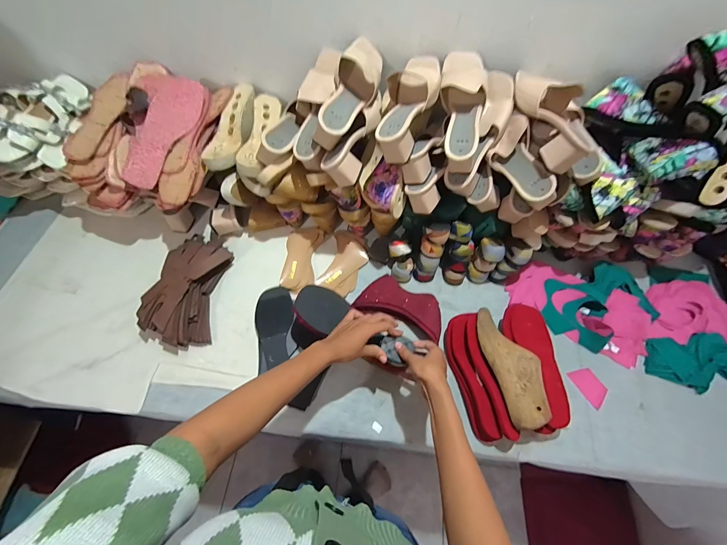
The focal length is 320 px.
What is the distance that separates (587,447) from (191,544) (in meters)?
0.687

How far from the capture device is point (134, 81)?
691 mm

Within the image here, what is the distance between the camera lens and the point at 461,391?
2.089 ft

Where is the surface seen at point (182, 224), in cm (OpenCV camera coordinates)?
(-44.9, -11.8, 78.5)

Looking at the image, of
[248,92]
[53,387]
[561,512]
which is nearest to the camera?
[53,387]

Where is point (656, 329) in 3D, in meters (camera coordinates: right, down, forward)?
(0.669, 0.129, 0.724)

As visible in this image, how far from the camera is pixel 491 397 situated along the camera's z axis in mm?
594

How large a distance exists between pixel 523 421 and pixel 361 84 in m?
0.682

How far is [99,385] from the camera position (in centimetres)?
60.5

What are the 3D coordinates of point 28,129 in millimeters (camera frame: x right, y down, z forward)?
(-685, -294, 648)

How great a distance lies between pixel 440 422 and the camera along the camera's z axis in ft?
1.404

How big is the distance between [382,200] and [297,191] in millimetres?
192

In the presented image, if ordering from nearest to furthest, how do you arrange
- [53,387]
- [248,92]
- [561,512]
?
[53,387] → [248,92] → [561,512]

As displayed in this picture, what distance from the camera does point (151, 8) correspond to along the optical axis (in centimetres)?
76.7

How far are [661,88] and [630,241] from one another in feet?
1.000

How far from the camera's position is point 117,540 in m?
0.206

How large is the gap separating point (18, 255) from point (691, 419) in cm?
151.8

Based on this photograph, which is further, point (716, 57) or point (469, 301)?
point (469, 301)

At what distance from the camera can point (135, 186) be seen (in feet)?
2.155

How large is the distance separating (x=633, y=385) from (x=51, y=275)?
4.289 ft

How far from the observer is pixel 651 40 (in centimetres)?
106.5

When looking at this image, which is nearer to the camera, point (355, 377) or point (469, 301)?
point (355, 377)

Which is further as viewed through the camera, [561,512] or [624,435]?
[561,512]
